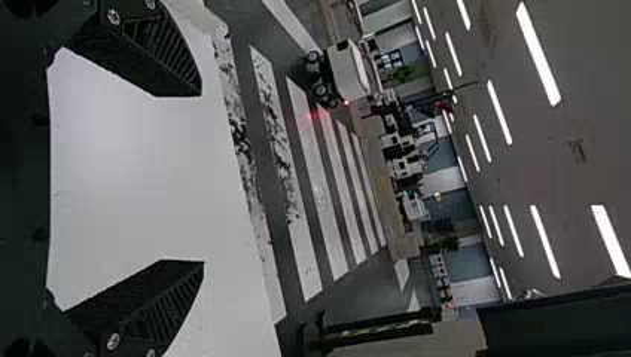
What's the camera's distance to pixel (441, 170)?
Relative to the camera, pixel (441, 170) sits at a depth of 14.09 m.
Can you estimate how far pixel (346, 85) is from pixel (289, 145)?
The distance separating pixel (289, 145) and pixel (346, 85) is roughly 1.72 m.
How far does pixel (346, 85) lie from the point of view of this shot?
Measured from the camera, pixel (346, 85) is 4.39 m away.
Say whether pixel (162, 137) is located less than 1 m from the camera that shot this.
Yes
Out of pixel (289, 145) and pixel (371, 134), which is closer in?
Comparing how far pixel (289, 145) and pixel (371, 134) are from the camera, the nearer is pixel (289, 145).
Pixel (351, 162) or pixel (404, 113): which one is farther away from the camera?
Measured from the camera, the farther of pixel (351, 162) and pixel (404, 113) is pixel (404, 113).
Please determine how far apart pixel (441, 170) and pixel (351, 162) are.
Taking depth into account, pixel (441, 170) and pixel (351, 162) are 9.81 m apart.
